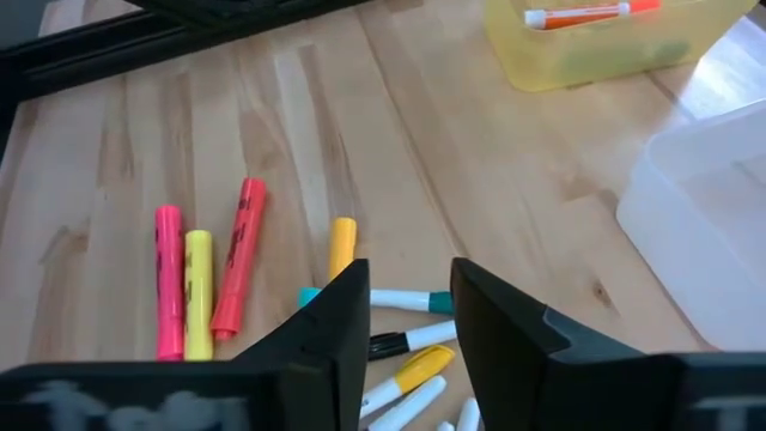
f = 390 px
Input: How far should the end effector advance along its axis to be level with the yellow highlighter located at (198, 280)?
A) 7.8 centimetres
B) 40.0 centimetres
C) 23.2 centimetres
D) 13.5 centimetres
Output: D)
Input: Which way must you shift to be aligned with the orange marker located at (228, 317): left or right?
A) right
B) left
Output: B)
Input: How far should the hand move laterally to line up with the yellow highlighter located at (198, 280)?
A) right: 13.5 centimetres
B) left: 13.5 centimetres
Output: B)
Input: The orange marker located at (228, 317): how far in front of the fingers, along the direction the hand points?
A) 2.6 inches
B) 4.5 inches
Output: B)
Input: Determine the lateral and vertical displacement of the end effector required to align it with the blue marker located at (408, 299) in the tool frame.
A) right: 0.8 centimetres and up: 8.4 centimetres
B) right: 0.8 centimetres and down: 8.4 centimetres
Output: B)
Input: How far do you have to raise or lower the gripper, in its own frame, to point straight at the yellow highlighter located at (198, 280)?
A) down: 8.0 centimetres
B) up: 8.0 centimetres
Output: A)
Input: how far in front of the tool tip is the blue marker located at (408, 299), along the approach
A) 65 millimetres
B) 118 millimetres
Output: B)
